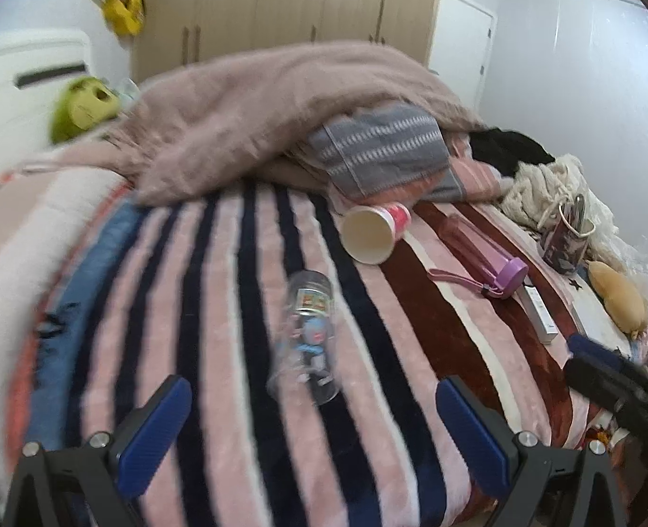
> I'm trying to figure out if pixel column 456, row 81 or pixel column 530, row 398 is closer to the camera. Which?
pixel column 530, row 398
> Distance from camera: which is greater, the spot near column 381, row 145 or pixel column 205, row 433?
the spot near column 381, row 145
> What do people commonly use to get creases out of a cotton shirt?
A clothes iron.
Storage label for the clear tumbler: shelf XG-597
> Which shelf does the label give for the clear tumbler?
The label gives shelf XG-597 for the clear tumbler.
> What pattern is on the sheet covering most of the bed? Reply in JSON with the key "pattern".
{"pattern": "stripes"}
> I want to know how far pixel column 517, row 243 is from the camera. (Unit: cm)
about 56.8 cm
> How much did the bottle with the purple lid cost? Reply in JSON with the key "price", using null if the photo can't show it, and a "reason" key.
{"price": null, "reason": "The photo does not show what the bottle cost."}
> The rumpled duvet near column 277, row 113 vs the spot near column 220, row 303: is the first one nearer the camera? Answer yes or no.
no
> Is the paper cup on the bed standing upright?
No, it's on its side.
